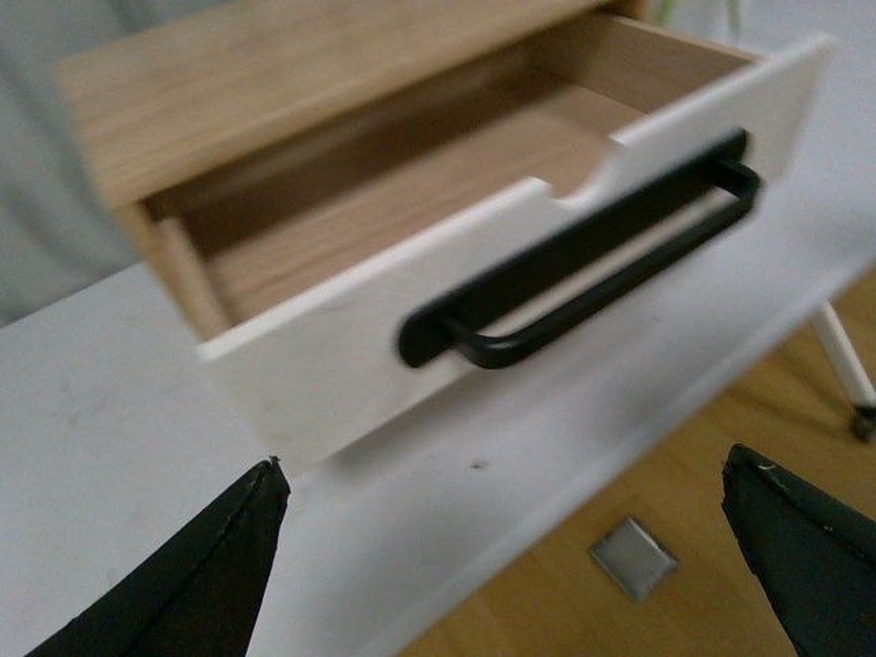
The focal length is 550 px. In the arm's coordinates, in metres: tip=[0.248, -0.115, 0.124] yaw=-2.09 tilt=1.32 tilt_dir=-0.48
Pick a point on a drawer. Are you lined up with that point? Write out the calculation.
Drawer: pixel (411, 322)
Where the gripper would land if lowered vertically: below the image
Error right in the image ≈ -0.028 m
Error up in the image ≈ 0.095 m
Image right, in the arm's axes = (cos(yaw), sin(yaw)) = (cos(-2.09), sin(-2.09)) = (-0.496, -0.868)
Image up, in the arm's axes = (-sin(yaw), cos(yaw)) = (0.868, -0.496)
Move = error right × image right + error up × image up = -0.028 × (-0.496, -0.868) + 0.095 × (0.868, -0.496) = (0.096, -0.023) m
Goal = tip + move = (0.248, -0.115) + (0.096, -0.023) = (0.344, -0.138) m
Length of the move = √(0.096² + (-0.023)²) = 0.099 m
Lined up (within 0.02 m)? 0.099 ≥ 0.02, so no
